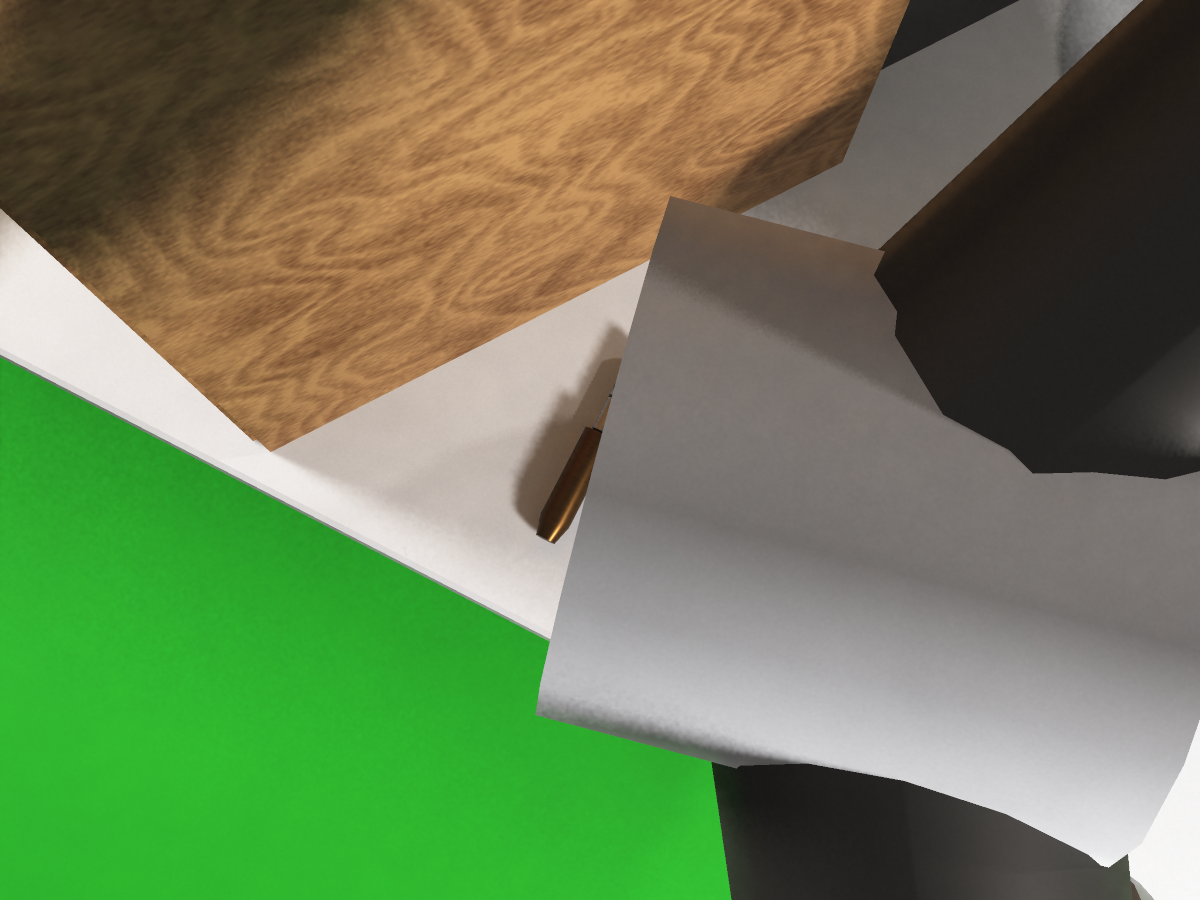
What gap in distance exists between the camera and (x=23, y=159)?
433mm

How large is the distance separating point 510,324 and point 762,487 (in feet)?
1.539

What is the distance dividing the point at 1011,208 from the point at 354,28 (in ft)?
0.495

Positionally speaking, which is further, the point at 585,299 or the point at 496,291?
the point at 585,299

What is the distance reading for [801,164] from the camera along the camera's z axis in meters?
0.800

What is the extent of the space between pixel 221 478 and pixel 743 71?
2.844 ft

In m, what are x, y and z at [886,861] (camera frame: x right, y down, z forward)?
(0.044, 0.063, 0.374)

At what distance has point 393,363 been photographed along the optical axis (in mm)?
779

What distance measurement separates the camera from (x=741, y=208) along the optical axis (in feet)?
2.697

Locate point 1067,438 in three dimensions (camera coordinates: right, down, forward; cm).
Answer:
(6.7, -0.2, 34.9)

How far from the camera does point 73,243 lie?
49.4 centimetres

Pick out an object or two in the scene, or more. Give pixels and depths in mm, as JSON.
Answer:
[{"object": "plug", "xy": [572, 482], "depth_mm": 808}]

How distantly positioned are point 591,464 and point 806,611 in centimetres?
45.7

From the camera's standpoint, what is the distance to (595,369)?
32.44 inches

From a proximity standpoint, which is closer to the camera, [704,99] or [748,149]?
[704,99]

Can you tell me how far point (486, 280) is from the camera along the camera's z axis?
0.728 m

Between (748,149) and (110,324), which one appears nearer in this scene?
(748,149)

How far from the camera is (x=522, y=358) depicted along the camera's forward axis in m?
0.824
